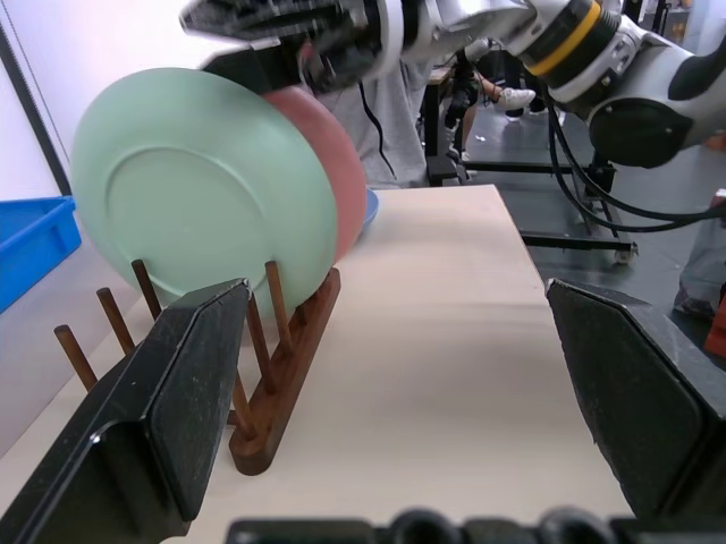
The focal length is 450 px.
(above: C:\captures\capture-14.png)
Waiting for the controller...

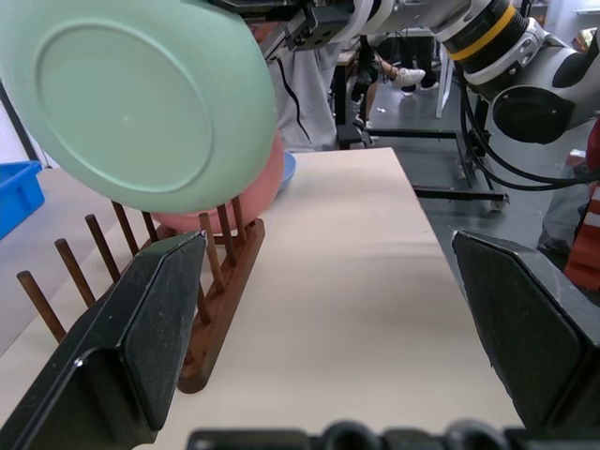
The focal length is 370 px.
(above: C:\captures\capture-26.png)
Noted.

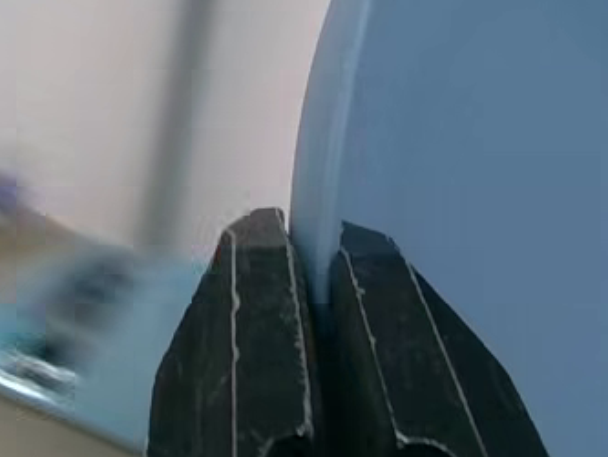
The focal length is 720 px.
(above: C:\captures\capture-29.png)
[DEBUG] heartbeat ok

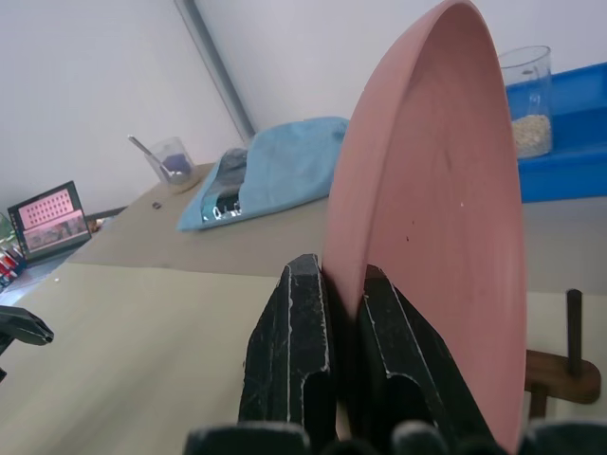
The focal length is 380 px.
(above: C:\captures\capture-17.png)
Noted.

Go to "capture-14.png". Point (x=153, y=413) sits 6.0 cm from the camera.
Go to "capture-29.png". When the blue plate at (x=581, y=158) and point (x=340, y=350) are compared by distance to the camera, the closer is point (x=340, y=350).
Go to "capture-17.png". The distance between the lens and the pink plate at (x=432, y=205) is 15.4 cm.
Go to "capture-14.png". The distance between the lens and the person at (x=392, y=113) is 108.3 cm.
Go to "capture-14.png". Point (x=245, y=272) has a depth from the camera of 31.2 cm.
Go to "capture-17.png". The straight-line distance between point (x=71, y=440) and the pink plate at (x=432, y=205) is 44.7 cm.
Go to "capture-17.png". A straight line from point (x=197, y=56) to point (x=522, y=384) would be 107.8 cm long.
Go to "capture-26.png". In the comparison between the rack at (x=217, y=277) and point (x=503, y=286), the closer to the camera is point (x=503, y=286).
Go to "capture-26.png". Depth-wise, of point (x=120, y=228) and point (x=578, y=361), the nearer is point (x=578, y=361).
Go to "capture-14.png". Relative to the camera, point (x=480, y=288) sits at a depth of 42.1 cm.
